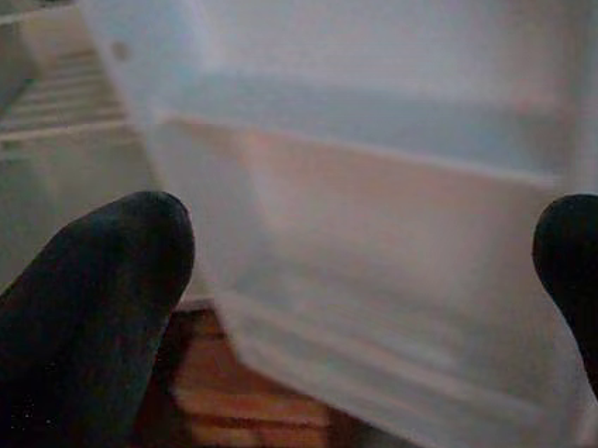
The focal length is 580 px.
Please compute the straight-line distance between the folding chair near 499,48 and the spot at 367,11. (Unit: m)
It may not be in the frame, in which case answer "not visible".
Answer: not visible
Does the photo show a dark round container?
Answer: no
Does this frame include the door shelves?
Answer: yes
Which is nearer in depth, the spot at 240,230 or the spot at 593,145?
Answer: The spot at 593,145 is in front.
